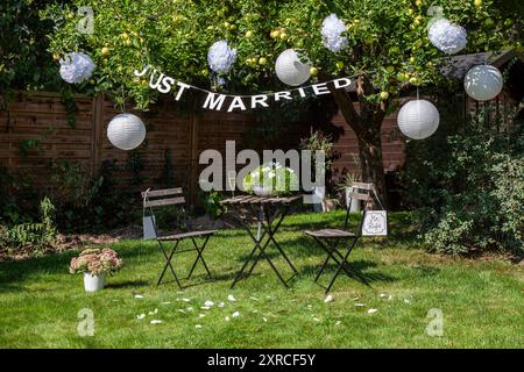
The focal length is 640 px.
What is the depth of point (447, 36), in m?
5.230
